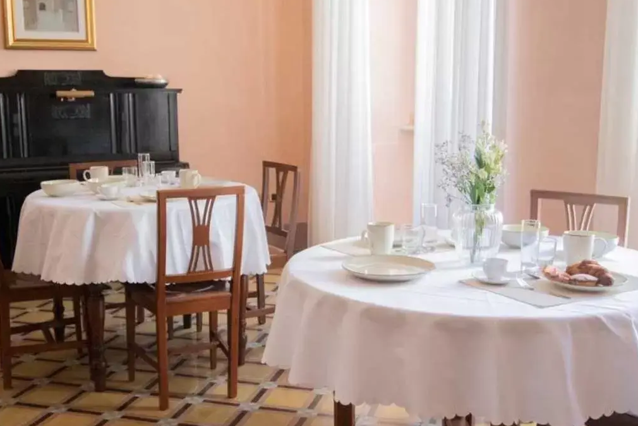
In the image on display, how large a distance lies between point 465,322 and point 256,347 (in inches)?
97.9

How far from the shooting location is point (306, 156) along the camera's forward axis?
661 centimetres

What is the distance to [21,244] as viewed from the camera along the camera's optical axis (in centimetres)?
359

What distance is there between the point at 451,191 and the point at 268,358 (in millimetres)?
2662

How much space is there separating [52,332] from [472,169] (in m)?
2.92

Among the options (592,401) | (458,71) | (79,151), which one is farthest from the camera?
(79,151)

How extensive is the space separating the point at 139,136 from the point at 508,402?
4301 millimetres

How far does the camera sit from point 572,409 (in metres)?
1.80

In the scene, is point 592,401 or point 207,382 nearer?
point 592,401

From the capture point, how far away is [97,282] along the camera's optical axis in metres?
3.37

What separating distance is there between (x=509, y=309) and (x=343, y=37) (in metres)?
4.17

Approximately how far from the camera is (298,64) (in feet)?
21.5

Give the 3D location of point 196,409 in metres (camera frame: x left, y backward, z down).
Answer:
(0.56, -3.29, 0.89)

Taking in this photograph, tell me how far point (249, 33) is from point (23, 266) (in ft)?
11.2

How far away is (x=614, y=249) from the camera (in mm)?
2511

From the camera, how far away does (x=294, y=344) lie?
6.95ft

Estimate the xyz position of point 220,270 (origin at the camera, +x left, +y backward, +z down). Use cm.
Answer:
(46, -341, 27)

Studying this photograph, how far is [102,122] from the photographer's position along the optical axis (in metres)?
5.40

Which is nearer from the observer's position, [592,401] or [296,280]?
[592,401]

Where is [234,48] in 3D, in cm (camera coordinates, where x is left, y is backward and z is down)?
(73, -626, -141)

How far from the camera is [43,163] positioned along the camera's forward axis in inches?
204

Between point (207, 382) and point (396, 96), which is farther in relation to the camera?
point (396, 96)

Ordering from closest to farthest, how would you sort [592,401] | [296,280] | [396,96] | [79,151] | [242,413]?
[592,401] < [296,280] < [242,413] < [79,151] < [396,96]
